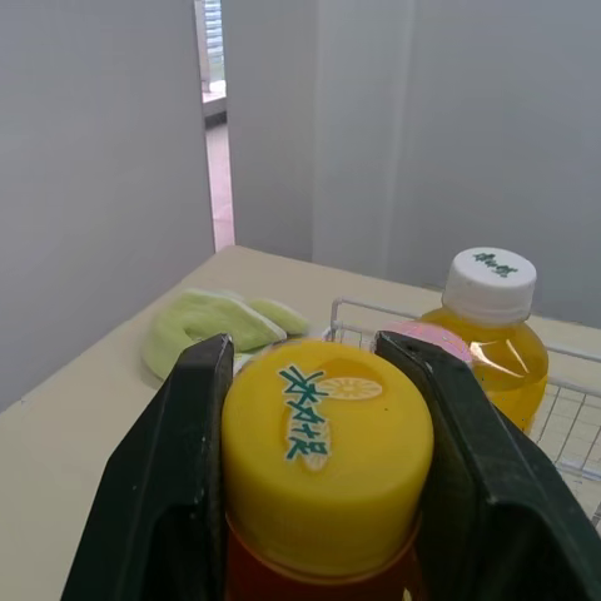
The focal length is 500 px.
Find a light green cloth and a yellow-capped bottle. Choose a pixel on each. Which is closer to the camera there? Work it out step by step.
Light green cloth: pixel (199, 316), depth ≈ 60.3 cm
Yellow-capped bottle: pixel (488, 293), depth ≈ 18.8 cm
Compare the depths: 18.8 < 60.3
Closer: yellow-capped bottle
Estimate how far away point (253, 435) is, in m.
0.067
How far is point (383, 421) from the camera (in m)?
0.069
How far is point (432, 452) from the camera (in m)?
0.068
